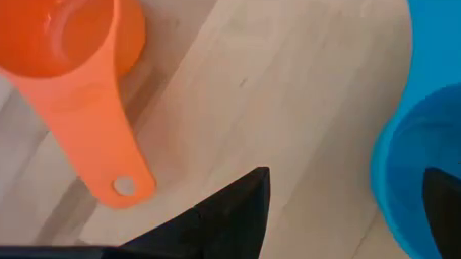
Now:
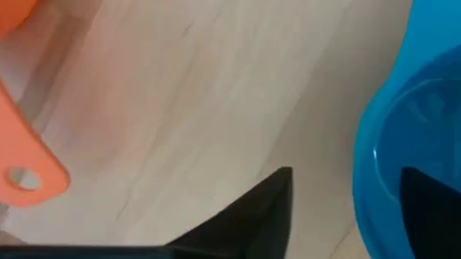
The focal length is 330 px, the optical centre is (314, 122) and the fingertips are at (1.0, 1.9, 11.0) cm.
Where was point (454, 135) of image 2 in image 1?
[443, 158]
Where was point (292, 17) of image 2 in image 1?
[320, 75]
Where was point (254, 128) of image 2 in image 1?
[290, 157]
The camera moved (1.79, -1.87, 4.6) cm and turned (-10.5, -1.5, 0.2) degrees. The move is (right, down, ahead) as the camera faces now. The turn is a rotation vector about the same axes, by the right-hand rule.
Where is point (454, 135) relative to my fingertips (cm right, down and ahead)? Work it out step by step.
In image 1: (443, 158)
Lens distortion: small
With the camera's turn undone = (443, 158) rotated by (10.5, 1.5, -0.2) degrees = (453, 97)
Parallax in y = 97 − 135 = -38 px
Pixels from centre = 97 − 122 = -25 px
Depth = (focal length × move down − pixels from centre × move ahead) ÷ parallax = (330 × (-1.87) − (-25) × 4.6) ÷ (-38) = (-617.1 − (-115)) ÷ (-38) = -502.1 ÷ (-38) = 13.2 cm
Right of the camera = (x − centre x) × depth ÷ focal length = (454 − 314) × 13.2 ÷ 330 = 5.6 cm
Down from the camera = (y − centre y) × depth ÷ focal length = (135 − 122) × 13.2 ÷ 330 = 0.5 cm
From the fingertips = (right, down, depth) − fingertips = (5.6, 0.5, 13.2) − (1.0, 1.9, 11.0) = (4.6, -1.4, 2.2) cm
Is that point where the fingertips would close? no
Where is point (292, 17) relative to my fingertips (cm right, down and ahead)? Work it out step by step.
In image 1: (320, 75)
Lens distortion: small
With the camera's turn undone = (320, 75) rotated by (10.5, 1.5, -0.2) degrees = (329, 11)
Parallax in x = 329 − 292 = 37 px
Pixels from centre = 329 − 314 = 15 px
Depth = (focal length × move right − pixels from centre × move ahead) ÷ parallax = (330 × 1.79 − 15 × 4.6) ÷ 37 = (590.7 − 69) ÷ 37 = 521.7 ÷ 37 = 14.1 cm
Right of the camera = (x − centre x) × depth ÷ focal length = (292 − 314) × 14.1 ÷ 330 = -0.9 cm
Down from the camera = (y − centre y) × depth ÷ focal length = (17 − 122) × 14.1 ÷ 330 = -4.5 cm
From the fingertips = (right, down, depth) − fingertips = (-0.9, -4.5, 14.1) − (1.0, 1.9, 11.0) = (-1.9, -6.4, 3.1) cm
Is that point where the fingertips would close? no
